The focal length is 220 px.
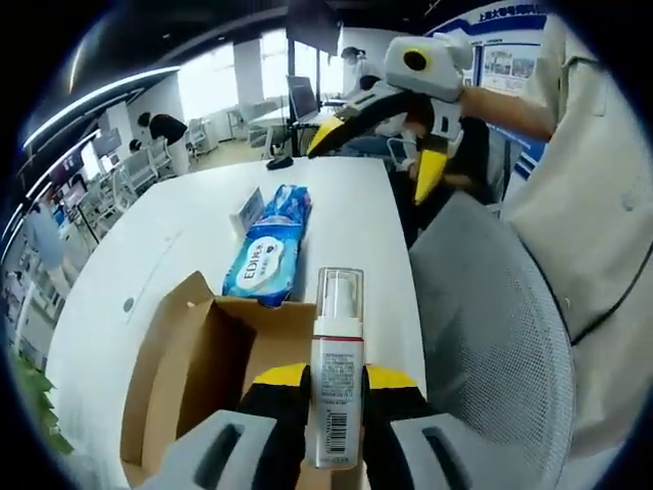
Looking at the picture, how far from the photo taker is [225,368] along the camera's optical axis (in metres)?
0.23

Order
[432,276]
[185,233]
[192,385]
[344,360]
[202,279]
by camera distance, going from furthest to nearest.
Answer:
1. [185,233]
2. [432,276]
3. [202,279]
4. [192,385]
5. [344,360]

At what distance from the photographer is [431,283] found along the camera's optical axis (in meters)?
0.34

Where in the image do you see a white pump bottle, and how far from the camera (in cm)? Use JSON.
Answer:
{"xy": [337, 352], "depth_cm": 10.0}

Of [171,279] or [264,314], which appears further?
[171,279]

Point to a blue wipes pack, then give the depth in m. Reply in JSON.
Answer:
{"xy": [266, 257], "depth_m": 0.334}

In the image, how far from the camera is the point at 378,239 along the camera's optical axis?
42.3 centimetres

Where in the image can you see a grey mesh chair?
(490, 347)

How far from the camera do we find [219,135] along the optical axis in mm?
3483

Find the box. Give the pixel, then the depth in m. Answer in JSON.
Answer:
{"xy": [189, 383], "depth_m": 0.160}

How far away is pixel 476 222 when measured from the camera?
270 mm

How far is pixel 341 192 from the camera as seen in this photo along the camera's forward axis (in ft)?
1.80

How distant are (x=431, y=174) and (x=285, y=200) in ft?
1.11

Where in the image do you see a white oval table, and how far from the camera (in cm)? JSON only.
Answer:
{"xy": [194, 219], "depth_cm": 49.9}

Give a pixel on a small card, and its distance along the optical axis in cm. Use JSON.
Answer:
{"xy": [245, 208], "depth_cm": 41.5}

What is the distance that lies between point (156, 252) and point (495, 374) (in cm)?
72.5

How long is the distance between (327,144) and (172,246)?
1.601 ft

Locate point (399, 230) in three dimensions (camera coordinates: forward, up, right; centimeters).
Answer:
(44.3, 7.6, 13.4)

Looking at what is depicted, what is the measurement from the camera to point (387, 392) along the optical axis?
0.256ft

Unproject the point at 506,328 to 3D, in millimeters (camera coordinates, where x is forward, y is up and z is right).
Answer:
(198, -78, 211)

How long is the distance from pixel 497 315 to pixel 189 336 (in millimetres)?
389

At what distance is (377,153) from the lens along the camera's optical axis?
1.55 m

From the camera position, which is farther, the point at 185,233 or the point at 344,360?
the point at 185,233
